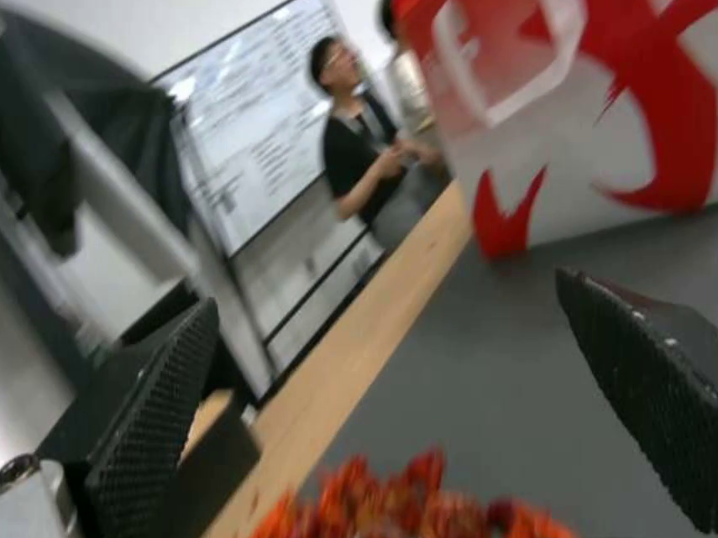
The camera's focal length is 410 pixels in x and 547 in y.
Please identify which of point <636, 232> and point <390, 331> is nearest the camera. The nearer one is point <636, 232>.
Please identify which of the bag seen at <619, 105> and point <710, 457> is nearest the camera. The nearer one is point <710, 457>.
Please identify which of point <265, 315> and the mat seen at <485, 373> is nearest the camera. The nearer one is the mat seen at <485, 373>.
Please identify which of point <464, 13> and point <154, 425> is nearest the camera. The nearer one is point <154, 425>.
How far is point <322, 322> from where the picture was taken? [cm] 306.8 cm, roughly.
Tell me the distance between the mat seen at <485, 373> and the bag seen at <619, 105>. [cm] ~23.6 cm
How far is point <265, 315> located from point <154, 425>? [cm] Just about 281.9 cm.
